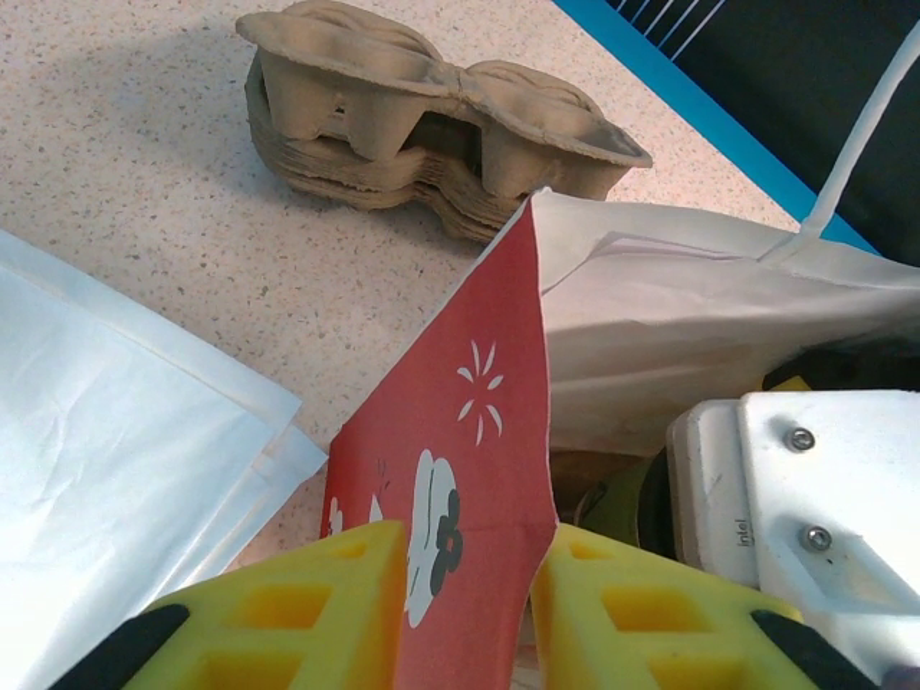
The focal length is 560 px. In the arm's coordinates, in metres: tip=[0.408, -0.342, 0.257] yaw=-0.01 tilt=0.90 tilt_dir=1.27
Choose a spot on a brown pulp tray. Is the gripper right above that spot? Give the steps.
Brown pulp tray: at (362, 118)
Where the gripper would land: (465, 550)
Gap right in the image: about -0.012 m
Gap up in the image: about 0.196 m
Image right, in the arm's axes = (cos(yaw), sin(yaw)) = (cos(-0.01), sin(-0.01)) = (1.000, -0.010)
Image up, in the arm's axes = (-sin(yaw), cos(yaw)) = (0.010, 1.000)
Move = gap right * image right + gap up * image up = -0.012 * (1.000, -0.010) + 0.196 * (0.010, 1.000) = (-0.010, 0.196) m
Goal = tip + move = (0.408, -0.342) + (-0.010, 0.196) = (0.398, -0.146) m
Distance to move = sqrt((-0.010)^2 + 0.196^2) = 0.196 m
Lined up (within 0.02 m)? 0.196 >= 0.02, so no
